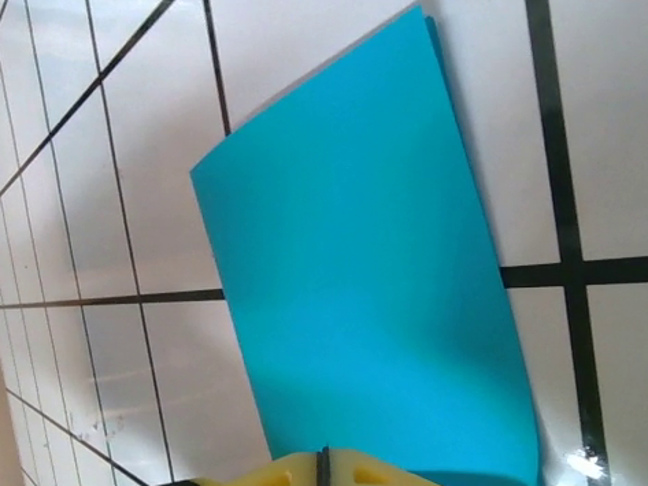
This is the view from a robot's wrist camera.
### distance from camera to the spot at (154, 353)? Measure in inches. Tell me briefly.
Around 9.4 in.

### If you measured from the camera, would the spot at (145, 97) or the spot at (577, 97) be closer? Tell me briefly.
The spot at (577, 97) is closer to the camera.

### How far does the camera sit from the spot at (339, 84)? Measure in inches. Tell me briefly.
It's roughly 5.0 in from the lens.

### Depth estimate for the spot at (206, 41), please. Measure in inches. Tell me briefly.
Around 6.7 in.

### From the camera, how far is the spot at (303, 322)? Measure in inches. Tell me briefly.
It's 5.8 in away.

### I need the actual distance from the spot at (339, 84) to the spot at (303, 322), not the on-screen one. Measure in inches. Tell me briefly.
About 2.4 in.

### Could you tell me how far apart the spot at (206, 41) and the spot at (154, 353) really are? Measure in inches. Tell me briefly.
approx 5.4 in

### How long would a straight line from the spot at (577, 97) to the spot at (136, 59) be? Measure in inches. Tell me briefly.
Best guess: 6.9 in.

